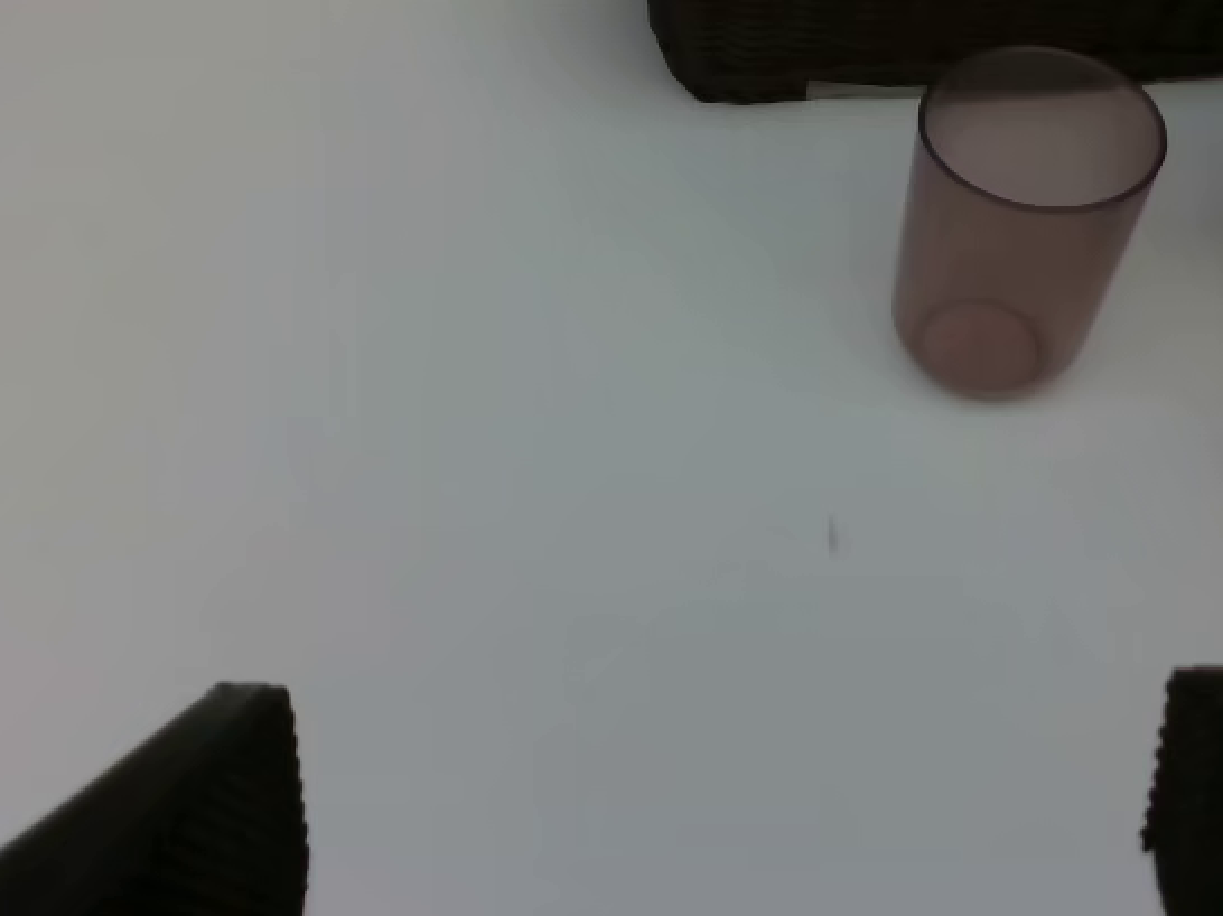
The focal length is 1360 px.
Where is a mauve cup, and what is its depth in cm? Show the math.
Position in the image: (1042, 144)
Edges: (934, 379), (1076, 55)
Size in pixels = sqrt((1076 - 934)^2 + (379 - 55)^2) = 354 px
True size: about 11.0 cm
Distance from the camera = focal length * true size / size in pixels = 1360 * 11.0 / 354 = 42.3 cm
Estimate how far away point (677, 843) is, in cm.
35.9
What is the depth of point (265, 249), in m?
0.502
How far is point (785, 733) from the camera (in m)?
0.378
